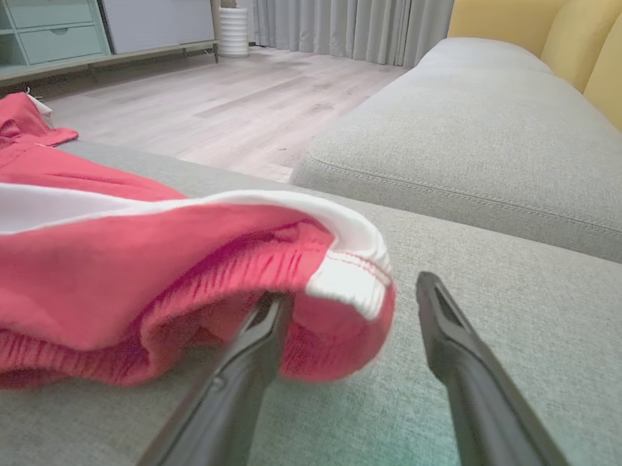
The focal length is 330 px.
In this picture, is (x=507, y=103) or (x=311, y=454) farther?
(x=507, y=103)

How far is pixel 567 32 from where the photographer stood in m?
1.42

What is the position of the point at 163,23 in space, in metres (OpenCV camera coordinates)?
(-0.924, -1.324, 2.286)

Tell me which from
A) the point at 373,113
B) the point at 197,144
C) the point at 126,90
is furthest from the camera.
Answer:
the point at 126,90

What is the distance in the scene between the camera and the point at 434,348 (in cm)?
8.1

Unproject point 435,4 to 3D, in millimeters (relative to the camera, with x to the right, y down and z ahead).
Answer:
(1066, -1974, 2859)

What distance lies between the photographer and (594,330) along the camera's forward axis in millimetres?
160

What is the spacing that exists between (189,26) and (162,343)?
2892 mm

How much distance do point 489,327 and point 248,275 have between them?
5.06 inches

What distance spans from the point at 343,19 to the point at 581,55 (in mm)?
2641

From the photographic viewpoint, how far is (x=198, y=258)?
115 mm

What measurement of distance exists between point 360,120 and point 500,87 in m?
0.44

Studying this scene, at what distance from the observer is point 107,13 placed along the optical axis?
1.95m

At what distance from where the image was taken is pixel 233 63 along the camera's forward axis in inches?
112.81

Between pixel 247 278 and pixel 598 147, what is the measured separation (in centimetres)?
59.9

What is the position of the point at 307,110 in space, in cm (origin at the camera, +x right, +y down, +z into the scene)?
(-1.5, -65.7, 185.2)

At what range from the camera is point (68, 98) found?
1.88 m

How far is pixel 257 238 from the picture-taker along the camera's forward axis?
0.12 meters

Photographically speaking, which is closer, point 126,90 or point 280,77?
point 126,90

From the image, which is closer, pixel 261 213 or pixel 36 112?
pixel 261 213

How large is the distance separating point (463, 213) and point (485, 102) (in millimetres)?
342

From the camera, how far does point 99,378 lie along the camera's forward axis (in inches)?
5.02

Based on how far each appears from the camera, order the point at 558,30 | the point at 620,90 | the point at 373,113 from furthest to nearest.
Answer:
the point at 558,30 → the point at 620,90 → the point at 373,113
